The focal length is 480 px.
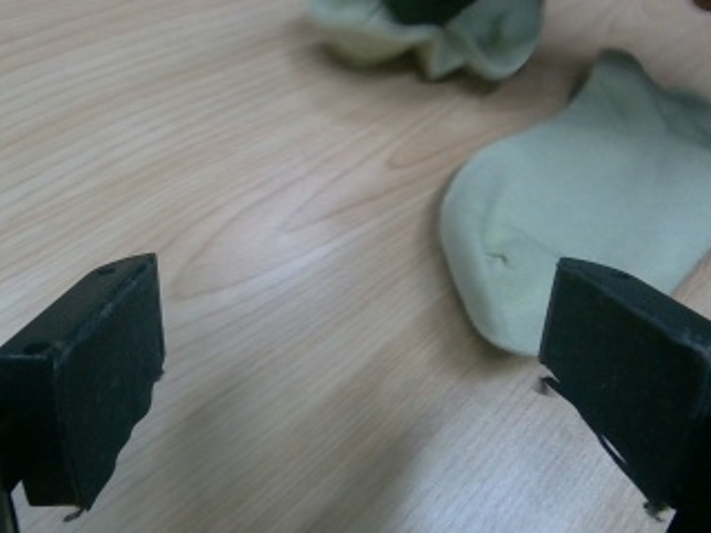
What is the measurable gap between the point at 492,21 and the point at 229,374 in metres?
0.175

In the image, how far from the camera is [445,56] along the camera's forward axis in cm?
20.4

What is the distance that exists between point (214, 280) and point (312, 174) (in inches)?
2.11

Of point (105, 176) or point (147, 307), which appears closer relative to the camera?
point (147, 307)

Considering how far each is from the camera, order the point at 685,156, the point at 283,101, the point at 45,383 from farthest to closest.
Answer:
1. the point at 685,156
2. the point at 283,101
3. the point at 45,383

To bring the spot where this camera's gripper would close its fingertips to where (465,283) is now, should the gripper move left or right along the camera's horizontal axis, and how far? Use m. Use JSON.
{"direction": "right", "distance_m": 0.033}

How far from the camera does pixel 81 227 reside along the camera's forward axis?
0.130 meters

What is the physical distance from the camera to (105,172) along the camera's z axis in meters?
0.143

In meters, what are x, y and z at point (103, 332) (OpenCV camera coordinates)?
(-0.038, 0.010, 0.069)

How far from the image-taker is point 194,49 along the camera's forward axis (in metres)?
0.185

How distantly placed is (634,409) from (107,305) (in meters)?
0.082

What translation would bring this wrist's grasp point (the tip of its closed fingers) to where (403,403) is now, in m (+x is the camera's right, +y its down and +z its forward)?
(0.014, 0.028, 0.014)

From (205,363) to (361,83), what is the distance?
135 millimetres

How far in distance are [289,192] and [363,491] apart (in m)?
0.092

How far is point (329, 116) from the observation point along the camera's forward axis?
184 mm

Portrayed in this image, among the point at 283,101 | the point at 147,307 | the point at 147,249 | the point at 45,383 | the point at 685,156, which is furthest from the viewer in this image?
the point at 685,156

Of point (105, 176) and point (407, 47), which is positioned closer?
point (105, 176)

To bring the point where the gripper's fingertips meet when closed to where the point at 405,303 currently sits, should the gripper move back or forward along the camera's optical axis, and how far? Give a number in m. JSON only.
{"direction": "forward", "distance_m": 0.031}

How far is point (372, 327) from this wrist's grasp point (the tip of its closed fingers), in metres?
0.027

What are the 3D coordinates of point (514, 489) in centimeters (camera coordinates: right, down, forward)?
(3.9, 5.6, 12.3)

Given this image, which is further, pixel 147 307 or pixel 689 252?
pixel 689 252

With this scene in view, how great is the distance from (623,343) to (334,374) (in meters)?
0.069

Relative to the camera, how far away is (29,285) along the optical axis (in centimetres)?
11.7

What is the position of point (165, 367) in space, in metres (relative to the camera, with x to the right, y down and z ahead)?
(-0.047, 0.025, 0.116)

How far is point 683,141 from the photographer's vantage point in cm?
21.9

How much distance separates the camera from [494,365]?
142mm

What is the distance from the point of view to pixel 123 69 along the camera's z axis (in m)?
0.169
